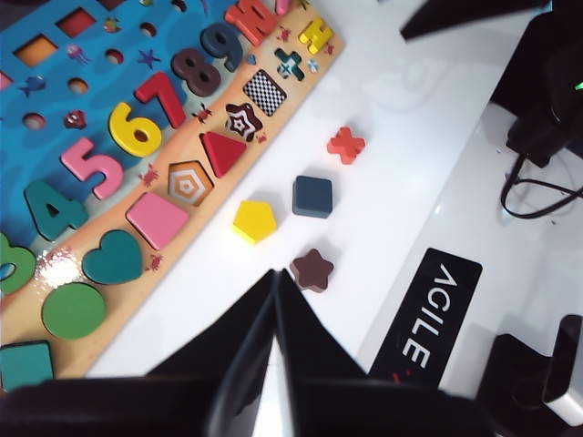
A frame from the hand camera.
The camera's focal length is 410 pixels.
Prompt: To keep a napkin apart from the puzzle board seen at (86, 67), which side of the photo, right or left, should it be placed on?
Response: Right.

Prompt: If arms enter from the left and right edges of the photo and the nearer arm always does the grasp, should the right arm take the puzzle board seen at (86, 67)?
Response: No.

